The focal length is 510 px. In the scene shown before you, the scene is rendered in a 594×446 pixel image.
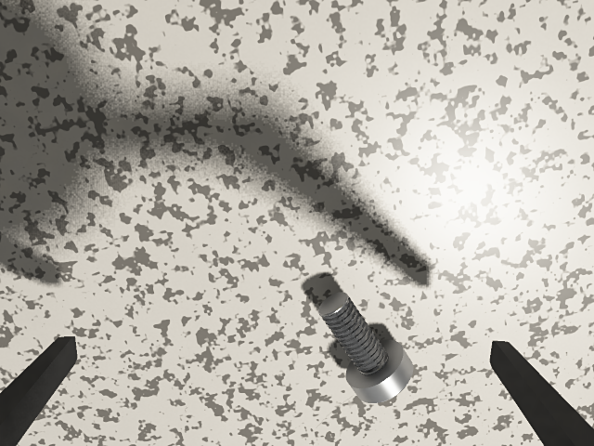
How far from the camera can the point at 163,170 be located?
13.9 centimetres

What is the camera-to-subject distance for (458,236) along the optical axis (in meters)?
0.15

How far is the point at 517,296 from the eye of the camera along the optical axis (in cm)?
15.4

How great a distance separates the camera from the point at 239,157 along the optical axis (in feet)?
0.45

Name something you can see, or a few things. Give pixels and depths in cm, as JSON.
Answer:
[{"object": "bolt", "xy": [368, 355], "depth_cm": 14.4}]

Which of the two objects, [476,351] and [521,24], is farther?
[476,351]

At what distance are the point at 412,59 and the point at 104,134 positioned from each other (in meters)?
0.08

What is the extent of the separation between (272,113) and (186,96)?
0.074 ft

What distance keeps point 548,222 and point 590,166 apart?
0.02m

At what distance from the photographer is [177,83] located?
13.2 cm

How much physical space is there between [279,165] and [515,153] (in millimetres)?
64

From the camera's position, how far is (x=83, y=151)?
0.14 metres

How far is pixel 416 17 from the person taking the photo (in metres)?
0.13

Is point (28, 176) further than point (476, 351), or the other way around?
point (476, 351)

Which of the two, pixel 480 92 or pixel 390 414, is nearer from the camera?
pixel 480 92

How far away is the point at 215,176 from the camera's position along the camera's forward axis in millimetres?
140

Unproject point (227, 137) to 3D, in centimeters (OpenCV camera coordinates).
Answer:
(-1.8, -2.3, 13.7)

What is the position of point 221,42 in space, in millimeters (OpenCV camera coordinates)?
(-19, -45, 129)
